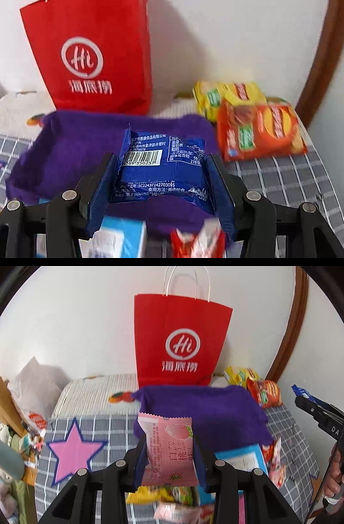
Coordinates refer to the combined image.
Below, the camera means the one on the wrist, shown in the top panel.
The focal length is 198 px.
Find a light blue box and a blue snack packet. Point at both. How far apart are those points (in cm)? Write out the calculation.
Light blue box: at (115, 251), depth: about 17.8 cm
Blue snack packet: at (162, 167), depth: about 10.0 cm
Difference across the image: about 14.4 cm
Depth difference = 17.8 - 10.0 = 7.8 cm
Distance = sqrt(difference across the image^2 + depth difference^2) = sqrt(14.4^2 + 7.8^2) = 16.4 cm
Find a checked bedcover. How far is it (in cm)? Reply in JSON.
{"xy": [286, 177], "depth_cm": 30.0}
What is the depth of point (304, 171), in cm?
30.3
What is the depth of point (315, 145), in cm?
47.4
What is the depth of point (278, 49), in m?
0.430
